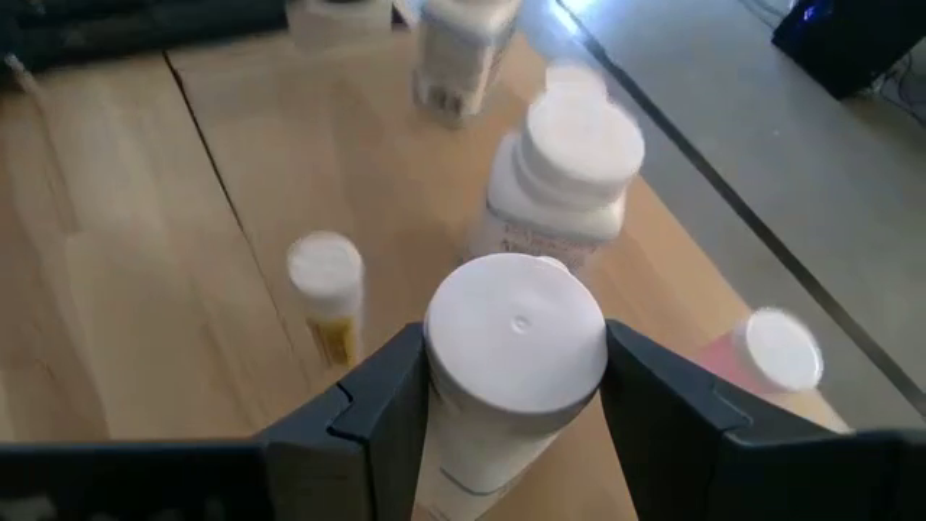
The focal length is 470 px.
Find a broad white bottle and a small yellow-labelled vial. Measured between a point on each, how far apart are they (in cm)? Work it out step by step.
Broad white bottle: at (569, 183), depth ≈ 13.8 cm
Small yellow-labelled vial: at (326, 294), depth ≈ 11.9 cm
Difference in the image plane ≈ 7.3 cm
Depth difference = 13.8 - 11.9 = 1.9 cm
Straight-line distance = sqrt(difference in the image plane^2 + depth difference^2) = sqrt(7.3^2 + 1.9^2) = 7.5 cm
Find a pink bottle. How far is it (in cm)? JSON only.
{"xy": [760, 361], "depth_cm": 14.3}
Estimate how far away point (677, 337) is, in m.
0.21
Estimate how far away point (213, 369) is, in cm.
30.9
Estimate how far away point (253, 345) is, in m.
0.32
